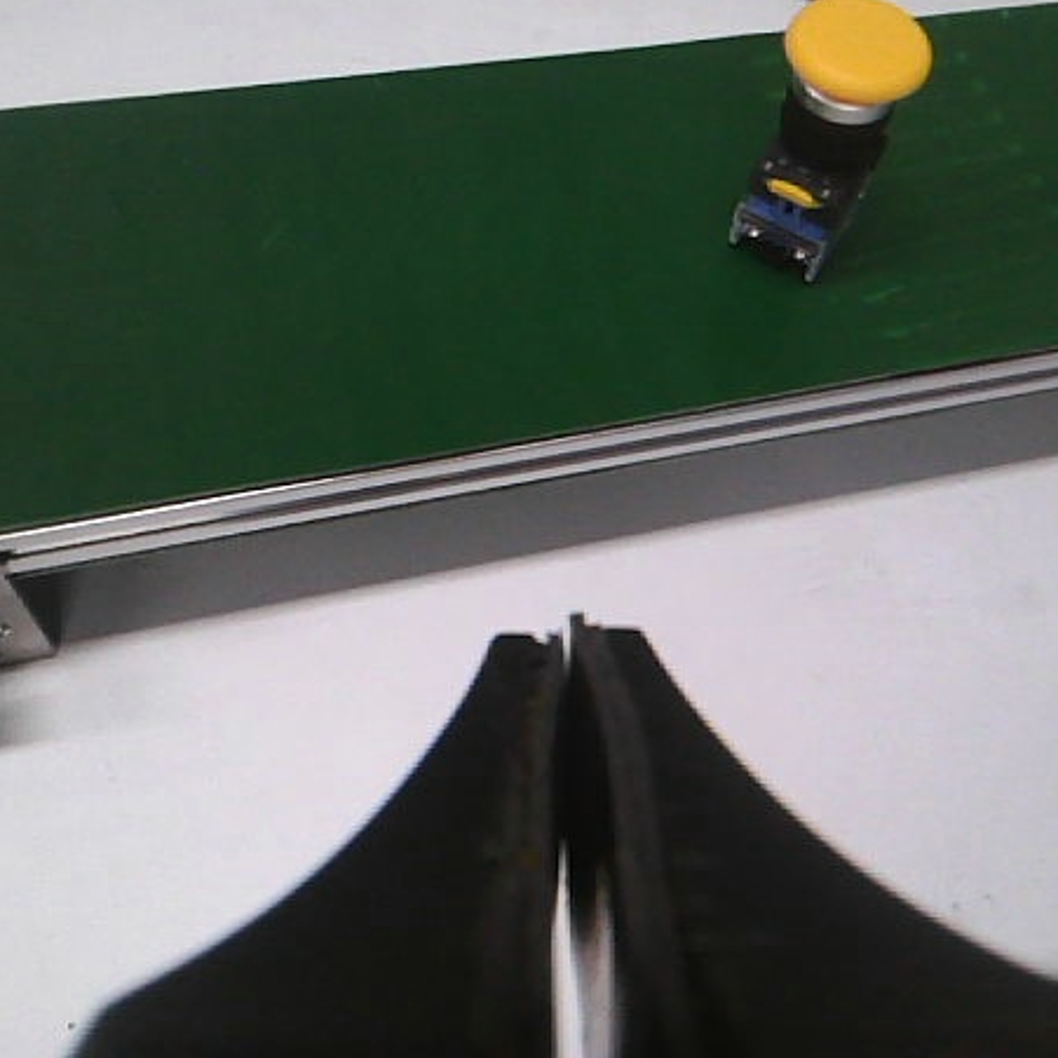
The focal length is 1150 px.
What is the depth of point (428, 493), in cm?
32.4
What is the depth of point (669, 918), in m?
0.069
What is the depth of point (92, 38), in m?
0.484
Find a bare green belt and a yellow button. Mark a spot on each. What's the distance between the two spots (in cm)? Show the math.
Bare green belt: pixel (85, 308), depth ≈ 32.8 cm
Yellow button: pixel (857, 48), depth ≈ 30.1 cm
Difference in the image plane ≈ 22.2 cm
Depth difference = 32.8 − 30.1 = 2.7 cm
Total distance = √(difference in the image plane² + depth difference²) = √(22.2² + 2.7²) = 22.4 cm
